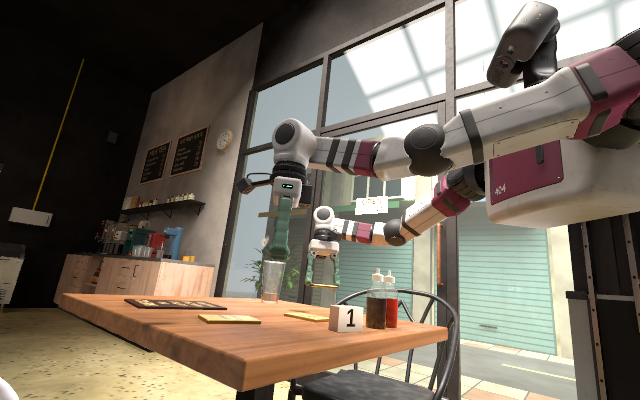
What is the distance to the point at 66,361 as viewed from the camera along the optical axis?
2.617m

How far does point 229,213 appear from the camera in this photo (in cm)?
379.9

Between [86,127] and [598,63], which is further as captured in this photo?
[86,127]

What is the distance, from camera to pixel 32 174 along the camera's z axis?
16.780 ft

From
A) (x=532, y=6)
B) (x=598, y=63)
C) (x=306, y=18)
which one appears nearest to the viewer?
(x=598, y=63)

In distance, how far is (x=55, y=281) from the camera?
17.163ft

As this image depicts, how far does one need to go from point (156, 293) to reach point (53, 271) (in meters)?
3.422

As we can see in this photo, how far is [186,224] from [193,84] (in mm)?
2636

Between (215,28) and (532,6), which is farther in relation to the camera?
(215,28)

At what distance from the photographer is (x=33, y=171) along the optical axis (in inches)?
201.86

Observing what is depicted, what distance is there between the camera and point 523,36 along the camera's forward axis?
605 mm

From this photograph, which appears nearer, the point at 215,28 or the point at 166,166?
the point at 215,28

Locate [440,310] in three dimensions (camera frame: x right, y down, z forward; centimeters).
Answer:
(79.6, 73.0, 207.4)

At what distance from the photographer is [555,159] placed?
1.697 feet

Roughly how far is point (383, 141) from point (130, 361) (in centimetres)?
325.9

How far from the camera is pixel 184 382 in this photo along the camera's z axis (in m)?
2.405

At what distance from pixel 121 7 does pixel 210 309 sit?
551.4 cm

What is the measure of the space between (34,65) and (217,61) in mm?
3088

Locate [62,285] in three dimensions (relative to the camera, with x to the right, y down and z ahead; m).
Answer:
(-4.166, 1.383, 5.078)

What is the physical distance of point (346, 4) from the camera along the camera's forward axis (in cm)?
350.4

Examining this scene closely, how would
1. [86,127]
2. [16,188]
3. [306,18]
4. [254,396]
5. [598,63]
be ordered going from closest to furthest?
[598,63] → [254,396] → [306,18] → [16,188] → [86,127]

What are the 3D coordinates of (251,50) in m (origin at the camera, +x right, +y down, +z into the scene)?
(-0.995, -2.171, 4.558)

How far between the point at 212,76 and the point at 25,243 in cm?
398.4
